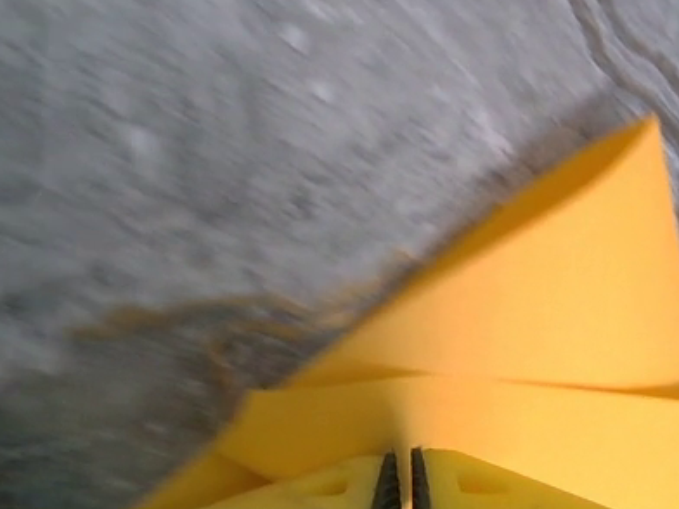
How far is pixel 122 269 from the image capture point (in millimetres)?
71

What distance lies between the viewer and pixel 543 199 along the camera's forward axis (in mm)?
100

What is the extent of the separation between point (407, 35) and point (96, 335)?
0.166 ft

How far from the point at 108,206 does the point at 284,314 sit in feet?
0.079

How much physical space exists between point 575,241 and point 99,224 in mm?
69

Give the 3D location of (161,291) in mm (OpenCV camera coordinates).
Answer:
(-19, 4, 74)

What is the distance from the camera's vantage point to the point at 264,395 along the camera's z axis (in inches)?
3.25

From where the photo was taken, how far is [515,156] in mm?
98

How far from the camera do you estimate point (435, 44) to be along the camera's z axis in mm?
87

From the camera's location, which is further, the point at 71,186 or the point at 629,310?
the point at 629,310

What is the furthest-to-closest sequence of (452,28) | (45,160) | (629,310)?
(629,310)
(452,28)
(45,160)

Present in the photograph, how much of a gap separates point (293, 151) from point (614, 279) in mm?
62

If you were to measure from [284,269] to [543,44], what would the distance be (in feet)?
0.168

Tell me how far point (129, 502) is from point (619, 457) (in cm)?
8.8

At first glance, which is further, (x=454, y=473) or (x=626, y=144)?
(x=626, y=144)

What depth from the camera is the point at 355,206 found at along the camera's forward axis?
0.085m

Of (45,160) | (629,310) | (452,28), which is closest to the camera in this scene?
(45,160)

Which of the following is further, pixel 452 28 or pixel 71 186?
pixel 452 28

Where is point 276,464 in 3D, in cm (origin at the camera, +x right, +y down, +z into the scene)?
(-0.8, 2.6, 8.5)

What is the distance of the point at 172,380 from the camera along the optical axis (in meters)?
0.076

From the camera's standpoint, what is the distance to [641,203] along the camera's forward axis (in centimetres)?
11.0

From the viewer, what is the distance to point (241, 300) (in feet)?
0.259

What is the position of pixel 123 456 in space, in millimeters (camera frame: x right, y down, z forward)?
(-23, 22, 75)
